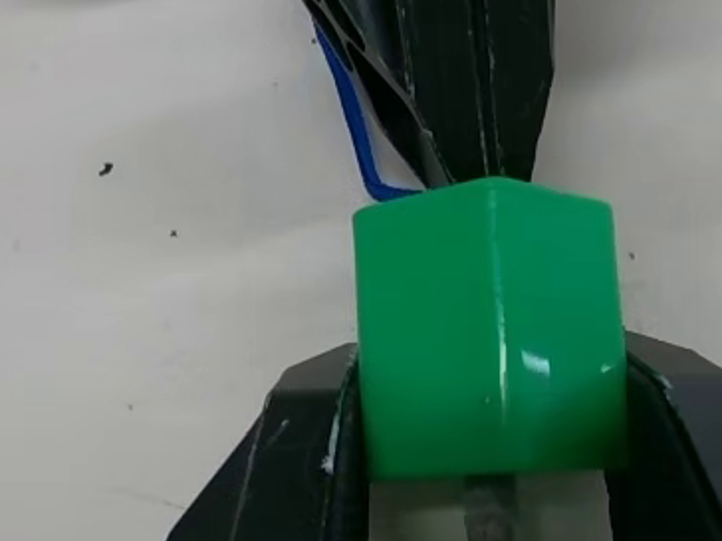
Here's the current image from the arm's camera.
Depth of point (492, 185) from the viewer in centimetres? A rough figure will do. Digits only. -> 8
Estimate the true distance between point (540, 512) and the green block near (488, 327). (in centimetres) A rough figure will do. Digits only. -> 3
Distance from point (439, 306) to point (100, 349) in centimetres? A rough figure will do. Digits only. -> 5
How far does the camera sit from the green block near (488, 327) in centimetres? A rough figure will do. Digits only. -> 7
